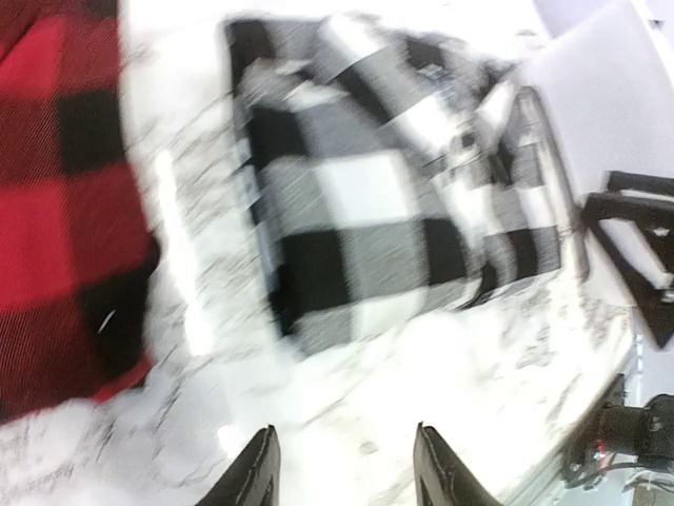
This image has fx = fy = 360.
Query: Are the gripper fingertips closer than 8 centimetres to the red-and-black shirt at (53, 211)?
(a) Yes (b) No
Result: (b) No
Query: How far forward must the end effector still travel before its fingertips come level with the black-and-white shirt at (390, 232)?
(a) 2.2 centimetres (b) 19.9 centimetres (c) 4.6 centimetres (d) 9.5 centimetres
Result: (d) 9.5 centimetres
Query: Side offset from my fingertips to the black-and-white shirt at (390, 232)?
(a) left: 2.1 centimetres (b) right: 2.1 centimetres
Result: (b) right: 2.1 centimetres
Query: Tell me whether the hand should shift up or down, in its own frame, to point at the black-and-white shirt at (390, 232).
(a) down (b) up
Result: (b) up
